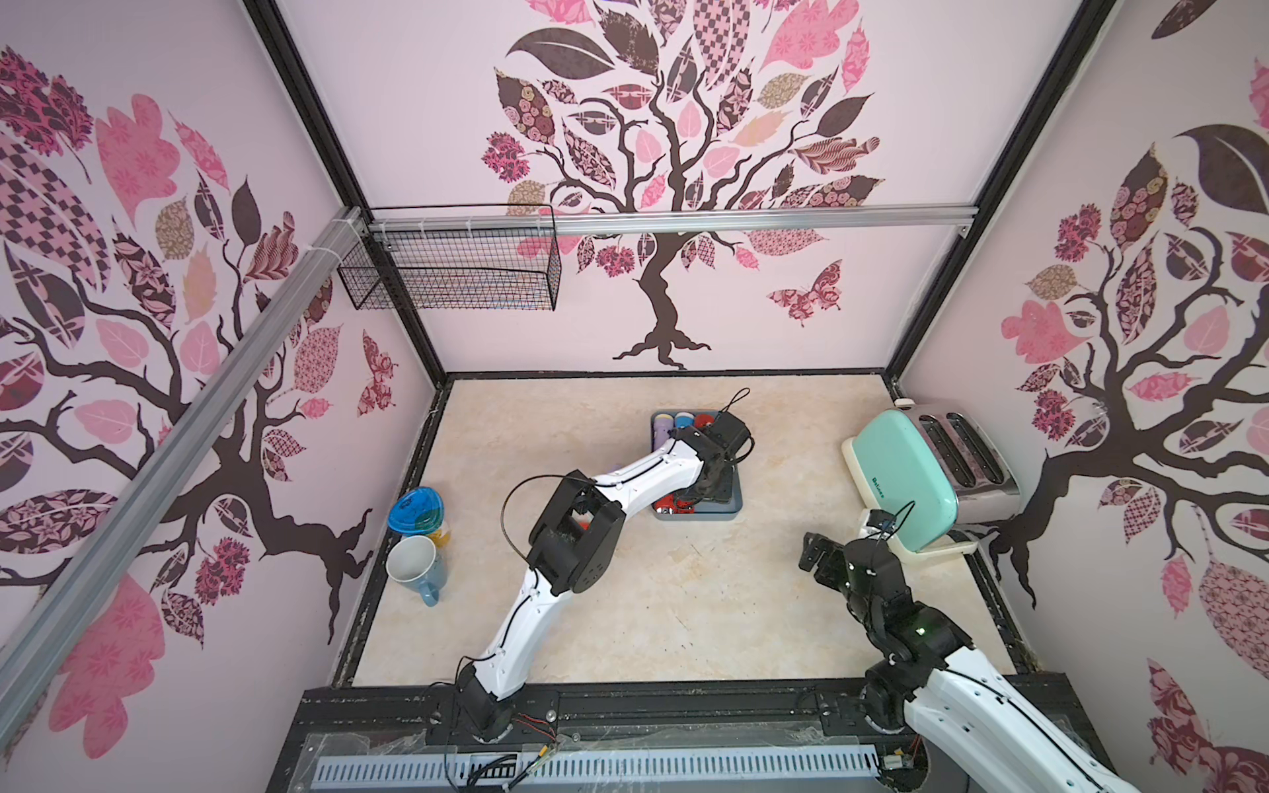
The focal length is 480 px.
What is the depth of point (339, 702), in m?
0.78
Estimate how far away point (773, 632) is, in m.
0.84
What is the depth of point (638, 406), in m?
1.17
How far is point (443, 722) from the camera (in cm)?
74.0
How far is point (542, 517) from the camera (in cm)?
60.0
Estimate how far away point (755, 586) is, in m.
0.89
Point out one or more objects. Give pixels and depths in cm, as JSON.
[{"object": "black base rail", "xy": [828, 713], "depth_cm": 74.5}]
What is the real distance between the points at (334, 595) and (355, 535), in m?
0.12
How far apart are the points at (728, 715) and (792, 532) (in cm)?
34.9
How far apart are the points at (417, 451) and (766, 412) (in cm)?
84.5
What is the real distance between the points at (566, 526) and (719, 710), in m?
0.43
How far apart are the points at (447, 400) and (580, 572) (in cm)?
79.4
